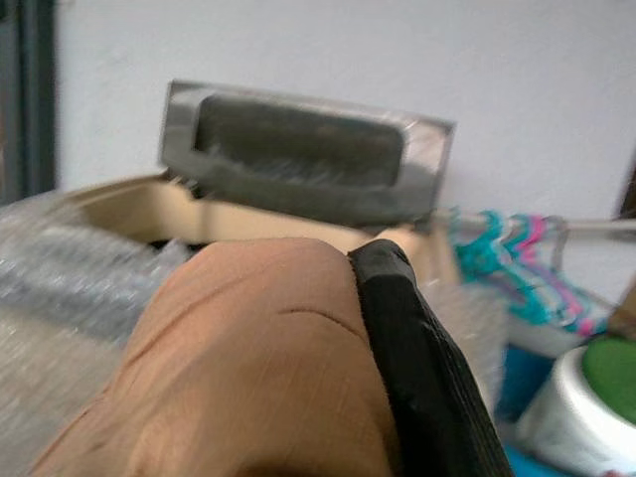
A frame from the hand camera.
point <221, 366> z distance from camera (m) = 0.068
est. distance point <172, 87> to the tan cloth located at <248, 368> (m) = 0.681
the tan cloth located at <248, 368> vs point <83, 219> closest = tan cloth located at <248, 368>
point <439, 334> compared to point <53, 52>, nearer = point <439, 334>
d(point <53, 52>, point <255, 276>) (m) = 1.053
